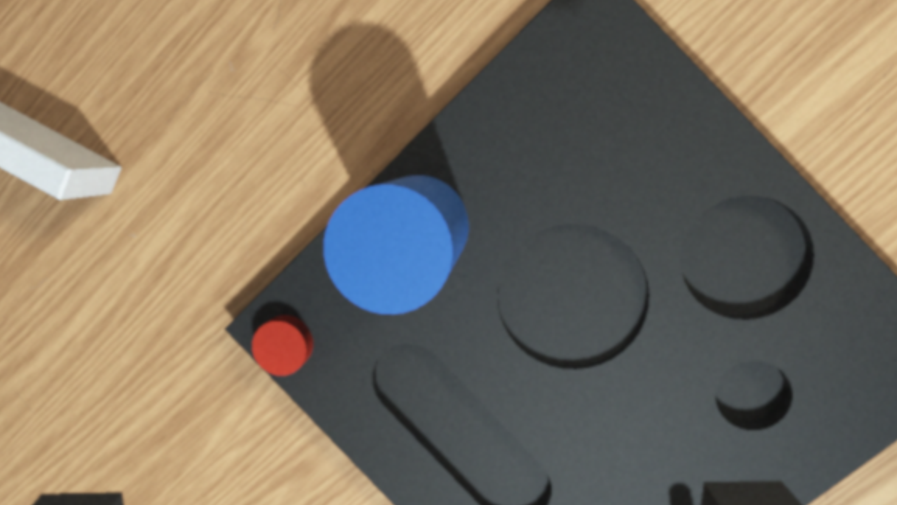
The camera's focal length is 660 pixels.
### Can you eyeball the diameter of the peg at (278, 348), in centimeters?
about 2.1 centimeters

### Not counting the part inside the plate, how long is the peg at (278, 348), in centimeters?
about 0.9 centimeters

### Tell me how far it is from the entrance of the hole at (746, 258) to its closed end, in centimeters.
about 0.7 centimeters

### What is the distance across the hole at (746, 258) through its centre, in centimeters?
about 4.4 centimeters

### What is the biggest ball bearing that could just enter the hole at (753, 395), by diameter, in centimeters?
about 2.6 centimeters

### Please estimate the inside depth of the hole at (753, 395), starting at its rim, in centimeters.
about 0.8 centimeters

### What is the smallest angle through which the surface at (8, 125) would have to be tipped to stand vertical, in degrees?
about 0 degrees

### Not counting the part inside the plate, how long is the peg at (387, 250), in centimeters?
about 5.8 centimeters

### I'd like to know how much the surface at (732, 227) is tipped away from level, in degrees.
about 0 degrees

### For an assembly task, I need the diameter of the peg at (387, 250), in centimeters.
about 3.7 centimeters

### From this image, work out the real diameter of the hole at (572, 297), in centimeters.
about 5.4 centimeters

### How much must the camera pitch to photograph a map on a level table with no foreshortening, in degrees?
about 11 degrees

